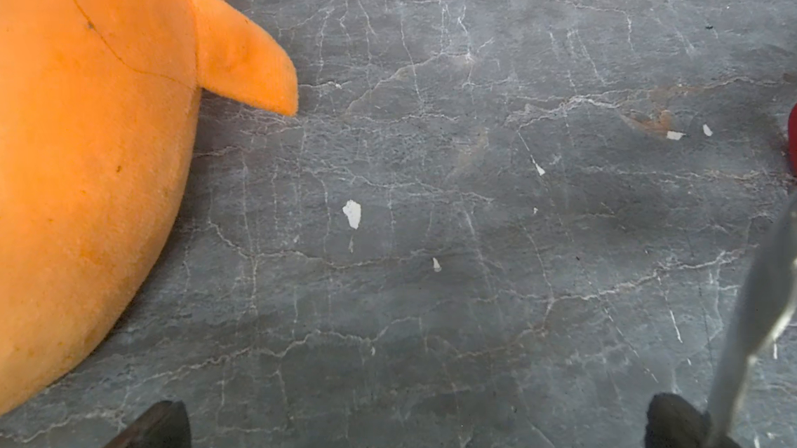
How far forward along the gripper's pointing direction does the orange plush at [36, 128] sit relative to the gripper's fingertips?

47 mm

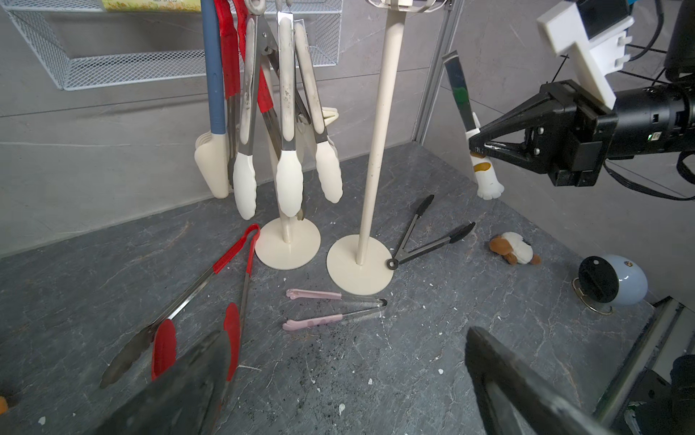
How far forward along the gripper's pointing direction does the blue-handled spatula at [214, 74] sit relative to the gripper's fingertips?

255 mm

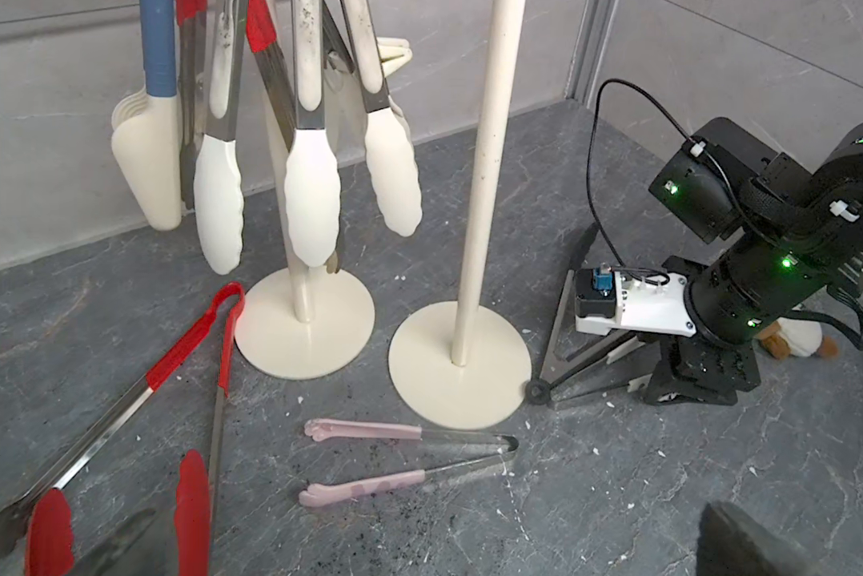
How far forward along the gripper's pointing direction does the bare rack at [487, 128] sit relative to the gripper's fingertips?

302 mm

